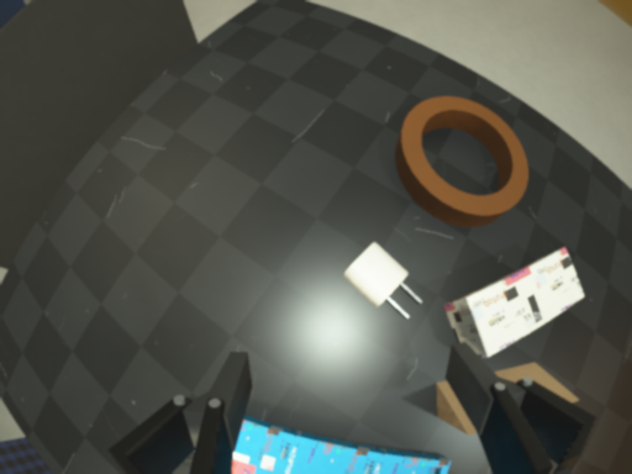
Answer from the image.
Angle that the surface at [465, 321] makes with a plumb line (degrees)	0
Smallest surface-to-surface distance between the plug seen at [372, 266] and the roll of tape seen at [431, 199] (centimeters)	4.8
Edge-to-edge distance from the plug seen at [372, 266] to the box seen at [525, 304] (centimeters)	1.9
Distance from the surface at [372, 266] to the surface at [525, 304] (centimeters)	10.0
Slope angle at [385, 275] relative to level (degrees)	0
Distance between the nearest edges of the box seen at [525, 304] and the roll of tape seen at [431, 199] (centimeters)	4.1
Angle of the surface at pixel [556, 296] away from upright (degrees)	90
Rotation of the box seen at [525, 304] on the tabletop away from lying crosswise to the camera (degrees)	19
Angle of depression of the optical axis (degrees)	71
